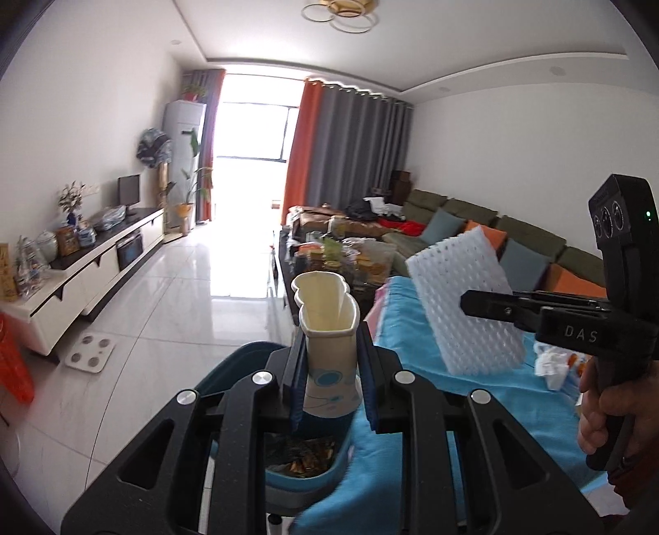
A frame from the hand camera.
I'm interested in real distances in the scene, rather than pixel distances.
Say how far pixel (x=210, y=166) is from pixel (x=250, y=395). A rough figure will do. Answer in a sentence.
=> distance from pixel (x=210, y=166) to pixel (x=250, y=395) is roughly 4.0 m
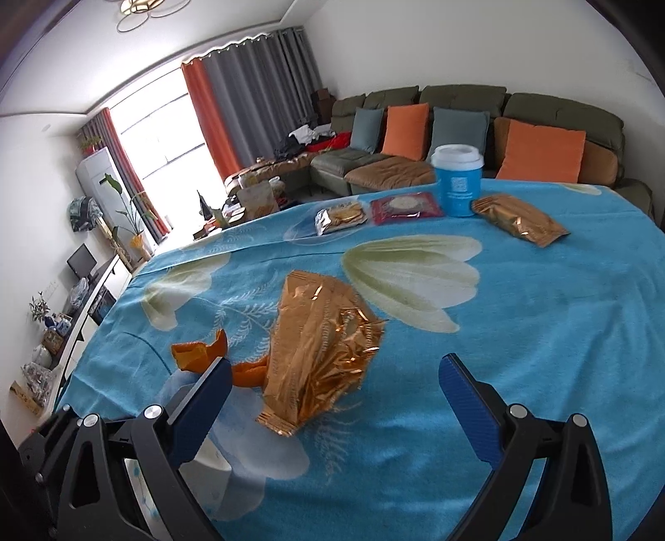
Say how far pixel (x=156, y=247) is from pixel (x=538, y=271). A rough figure will do. Answer in a sentence.
=> distance from pixel (x=156, y=247) to pixel (x=538, y=271) is roughly 4.1 m
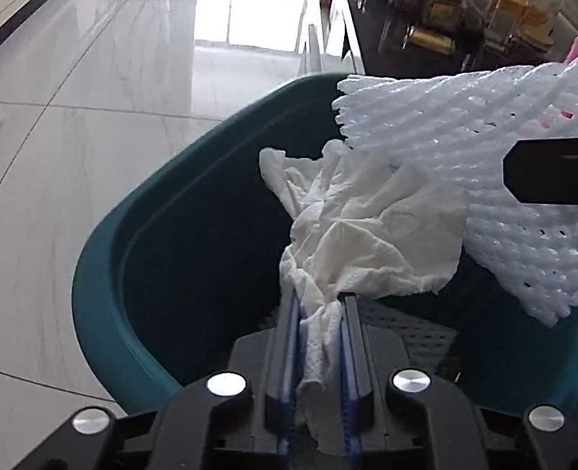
Say how far pixel (x=54, y=220) is from pixel (x=21, y=159). A rough figure will do. Answer in a sentence.
=> distance from pixel (x=54, y=220) to pixel (x=21, y=159) is roughly 0.3 m
